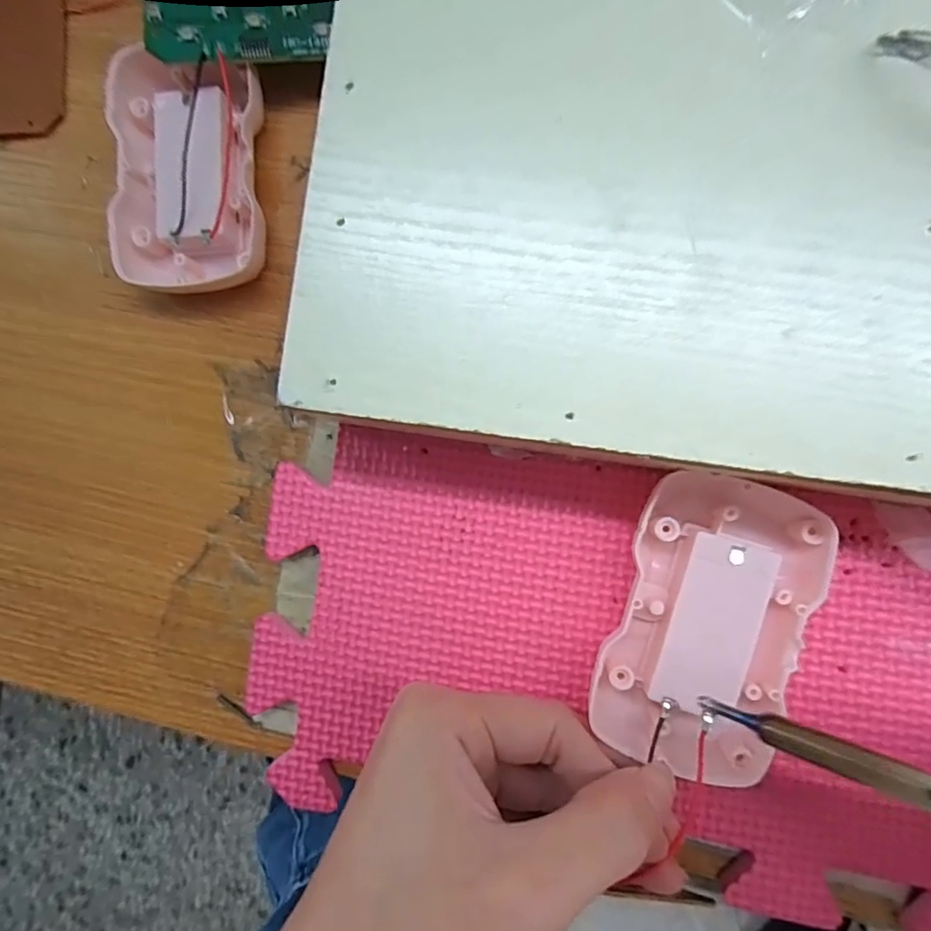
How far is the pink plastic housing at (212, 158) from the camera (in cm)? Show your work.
Opposite edges: (142, 45), (147, 290)
Physical span ≈ 9.0 cm
Span in the image = √((147 - 142)² + (290 - 45)²) = 245 px
Focal length ≈ 560 px
Distance = focal length × physical span / span in the image = 560 × 9.0 / 245 = 20.6 cm
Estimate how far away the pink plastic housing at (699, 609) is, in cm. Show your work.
Opposite edges: (769, 486), (675, 775)
Physical span ≈ 9.4 cm
Span in the image = √((769 - 675)² + (775 - 486)²) = 304 px
Distance = focal length × physical span / span in the image = 560 × 9.4 / 304 = 17.3 cm
